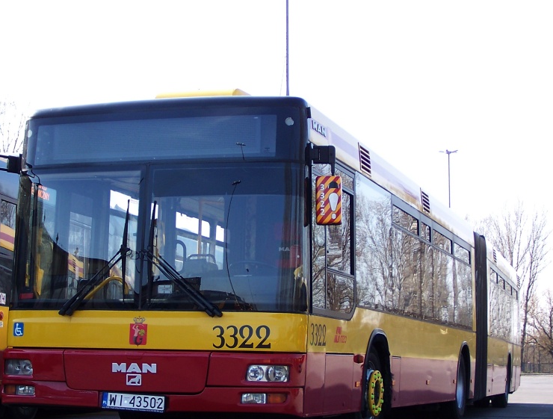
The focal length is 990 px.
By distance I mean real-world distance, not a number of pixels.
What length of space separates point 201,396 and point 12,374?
1.96 m

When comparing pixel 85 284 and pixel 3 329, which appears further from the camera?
pixel 3 329

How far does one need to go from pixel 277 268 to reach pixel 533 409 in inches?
482

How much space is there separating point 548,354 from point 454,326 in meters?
55.7

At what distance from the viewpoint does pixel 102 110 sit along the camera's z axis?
9523 mm

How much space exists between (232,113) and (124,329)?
7.25 ft

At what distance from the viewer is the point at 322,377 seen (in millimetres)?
9076

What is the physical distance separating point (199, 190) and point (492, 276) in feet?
39.1

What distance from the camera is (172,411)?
8.86 m

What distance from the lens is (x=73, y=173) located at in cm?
939

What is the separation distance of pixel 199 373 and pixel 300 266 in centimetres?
129

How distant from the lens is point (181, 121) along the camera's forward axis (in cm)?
930

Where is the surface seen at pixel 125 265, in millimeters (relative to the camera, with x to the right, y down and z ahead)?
(-1362, 507, 8982)

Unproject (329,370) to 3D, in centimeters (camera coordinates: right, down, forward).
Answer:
(50, 152, 931)

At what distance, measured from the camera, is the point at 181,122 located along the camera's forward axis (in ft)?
30.5

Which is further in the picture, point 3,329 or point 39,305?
point 3,329

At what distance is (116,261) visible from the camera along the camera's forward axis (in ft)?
29.5

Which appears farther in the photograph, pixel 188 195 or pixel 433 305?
pixel 433 305

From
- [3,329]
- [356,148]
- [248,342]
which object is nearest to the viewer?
[248,342]

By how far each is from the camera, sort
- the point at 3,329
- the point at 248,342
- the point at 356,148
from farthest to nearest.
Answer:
the point at 3,329 → the point at 356,148 → the point at 248,342

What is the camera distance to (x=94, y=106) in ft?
31.4

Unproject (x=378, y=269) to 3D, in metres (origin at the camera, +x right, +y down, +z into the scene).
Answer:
(1.16, 0.69, 11.29)

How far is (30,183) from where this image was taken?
9.56 meters
